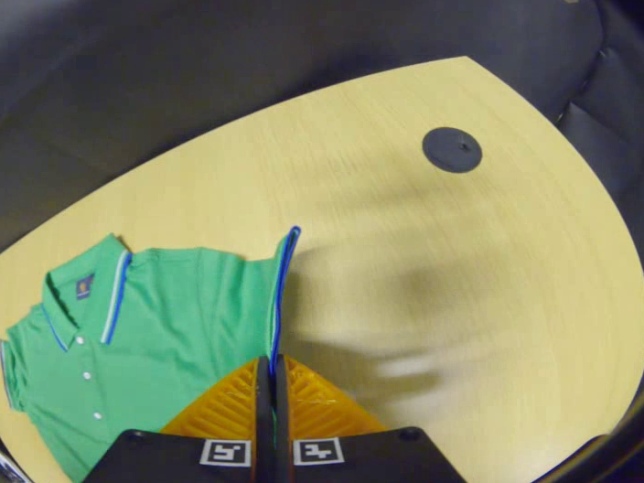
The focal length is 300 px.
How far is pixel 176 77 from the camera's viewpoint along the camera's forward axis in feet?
0.691

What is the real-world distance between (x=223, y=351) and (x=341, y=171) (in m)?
0.192

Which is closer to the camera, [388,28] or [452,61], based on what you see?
[388,28]

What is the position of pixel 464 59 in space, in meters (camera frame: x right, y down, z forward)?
(0.202, -0.260, 0.279)

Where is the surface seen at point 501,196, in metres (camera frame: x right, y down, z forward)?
(0.151, -0.039, 0.208)

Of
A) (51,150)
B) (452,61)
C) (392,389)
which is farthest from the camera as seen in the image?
(452,61)

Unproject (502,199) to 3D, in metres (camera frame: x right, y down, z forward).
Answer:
(0.151, -0.036, 0.207)

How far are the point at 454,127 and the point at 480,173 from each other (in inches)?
2.42

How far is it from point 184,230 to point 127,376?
16.5cm

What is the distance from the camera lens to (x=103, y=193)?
298 mm

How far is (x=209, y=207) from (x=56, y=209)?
11.38 inches

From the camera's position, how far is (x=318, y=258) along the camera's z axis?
0.713ft

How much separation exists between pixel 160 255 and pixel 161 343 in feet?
0.306

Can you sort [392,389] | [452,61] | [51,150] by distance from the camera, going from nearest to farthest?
1. [392,389]
2. [51,150]
3. [452,61]

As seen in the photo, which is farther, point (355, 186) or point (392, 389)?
point (355, 186)

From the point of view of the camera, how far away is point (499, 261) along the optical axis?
190 mm

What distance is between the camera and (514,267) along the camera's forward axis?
0.185 metres

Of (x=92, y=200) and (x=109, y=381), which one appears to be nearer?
(x=109, y=381)

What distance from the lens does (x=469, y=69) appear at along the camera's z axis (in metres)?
0.270

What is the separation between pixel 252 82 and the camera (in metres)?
0.253

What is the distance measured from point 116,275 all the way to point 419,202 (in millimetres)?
286

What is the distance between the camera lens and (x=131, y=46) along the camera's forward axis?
155 mm

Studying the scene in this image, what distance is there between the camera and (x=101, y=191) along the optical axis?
0.301 m
